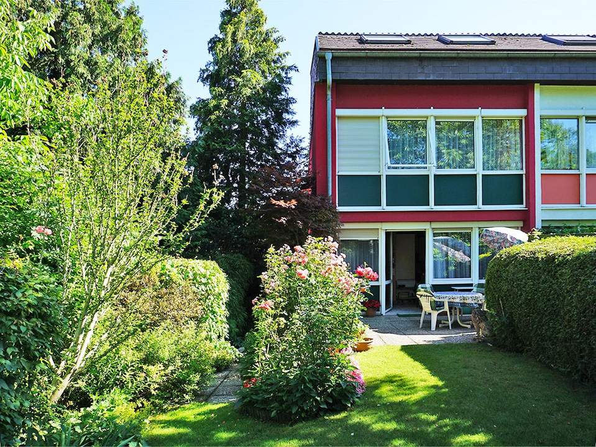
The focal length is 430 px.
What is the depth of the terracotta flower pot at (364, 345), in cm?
734.0
